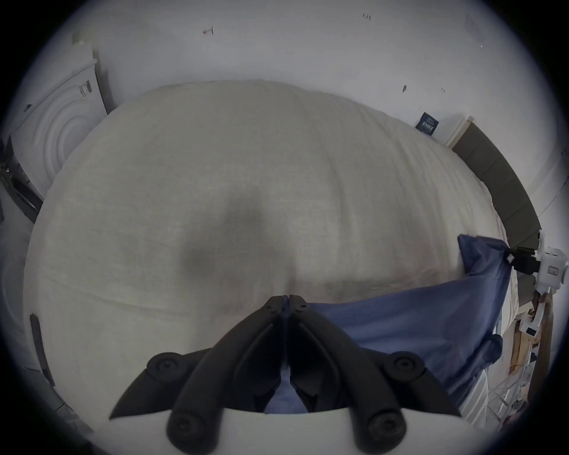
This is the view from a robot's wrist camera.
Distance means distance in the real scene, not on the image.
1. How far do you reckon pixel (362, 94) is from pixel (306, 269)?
Around 36.1 in
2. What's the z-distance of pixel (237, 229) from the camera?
Around 7.5 in
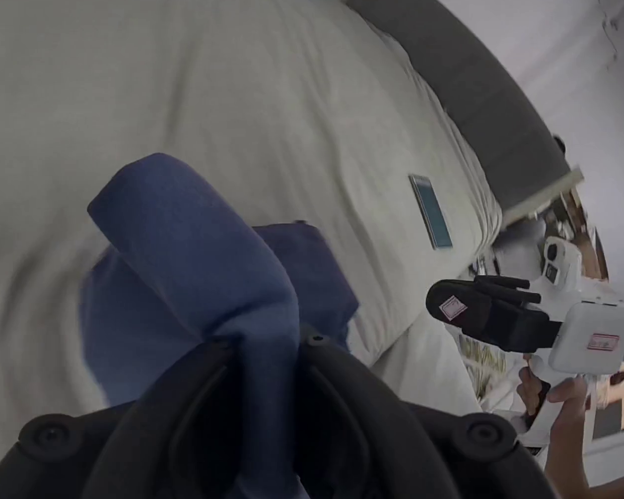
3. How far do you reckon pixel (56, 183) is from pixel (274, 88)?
Around 13.8 in
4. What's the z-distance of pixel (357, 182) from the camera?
Around 17.2 in
